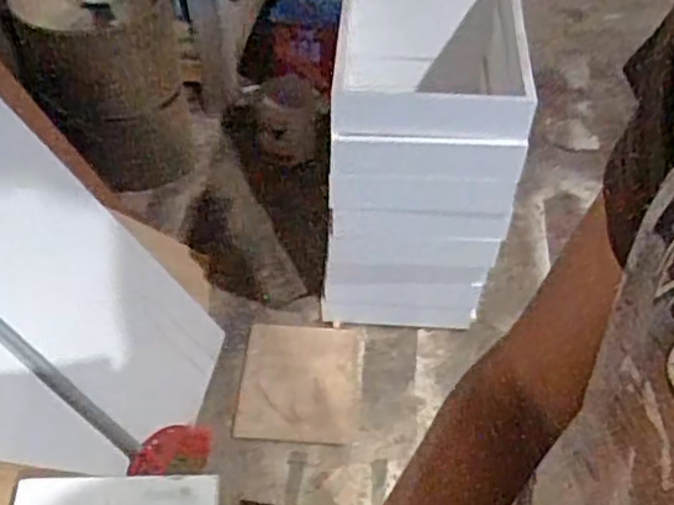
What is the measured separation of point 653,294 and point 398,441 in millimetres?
1464

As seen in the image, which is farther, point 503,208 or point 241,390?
point 241,390

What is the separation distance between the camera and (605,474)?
0.270 m

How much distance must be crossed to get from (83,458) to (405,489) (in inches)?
47.15

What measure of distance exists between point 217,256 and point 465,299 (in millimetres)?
864

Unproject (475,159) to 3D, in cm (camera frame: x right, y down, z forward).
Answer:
(28.4, -17.8, 157.2)

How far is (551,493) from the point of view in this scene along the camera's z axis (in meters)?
0.310

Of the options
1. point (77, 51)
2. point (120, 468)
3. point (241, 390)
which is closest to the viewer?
point (120, 468)

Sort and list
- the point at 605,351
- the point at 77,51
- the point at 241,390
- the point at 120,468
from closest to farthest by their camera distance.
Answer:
the point at 605,351, the point at 120,468, the point at 241,390, the point at 77,51

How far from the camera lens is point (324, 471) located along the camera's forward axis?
1.618 metres

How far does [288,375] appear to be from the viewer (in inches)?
73.75

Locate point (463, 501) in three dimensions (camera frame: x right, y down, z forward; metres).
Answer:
(0.077, 0.153, 0.424)

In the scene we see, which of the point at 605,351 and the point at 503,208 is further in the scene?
the point at 503,208

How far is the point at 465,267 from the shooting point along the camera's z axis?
183.0 centimetres

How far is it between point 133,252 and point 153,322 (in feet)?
0.629

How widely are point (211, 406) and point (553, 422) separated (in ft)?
4.830

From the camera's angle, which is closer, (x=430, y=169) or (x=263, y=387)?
(x=430, y=169)

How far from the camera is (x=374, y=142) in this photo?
5.218 ft

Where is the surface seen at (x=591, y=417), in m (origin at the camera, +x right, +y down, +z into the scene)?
(0.101, 0.067, 0.285)

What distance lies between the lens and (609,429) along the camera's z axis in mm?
272

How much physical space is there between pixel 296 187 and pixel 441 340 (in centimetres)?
98.2

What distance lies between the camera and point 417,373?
1809 mm

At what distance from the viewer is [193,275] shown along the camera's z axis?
85.13 inches
